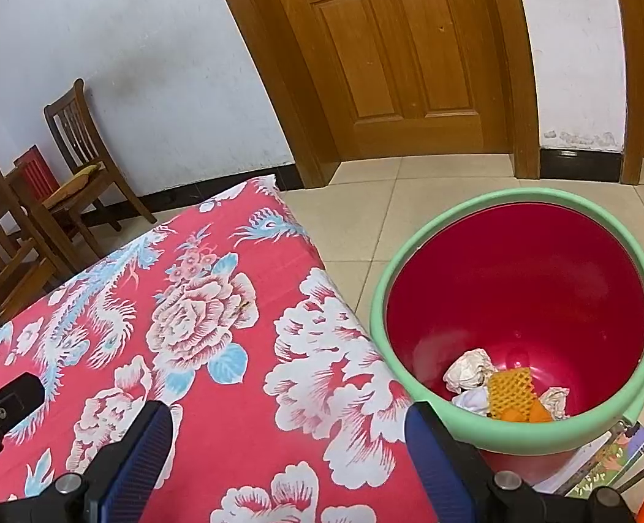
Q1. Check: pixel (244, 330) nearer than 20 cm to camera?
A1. no

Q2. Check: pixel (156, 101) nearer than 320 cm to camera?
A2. yes

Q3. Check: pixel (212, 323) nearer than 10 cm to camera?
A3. no

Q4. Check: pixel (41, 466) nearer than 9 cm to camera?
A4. no

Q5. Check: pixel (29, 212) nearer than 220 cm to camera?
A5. yes

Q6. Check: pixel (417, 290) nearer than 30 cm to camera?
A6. no

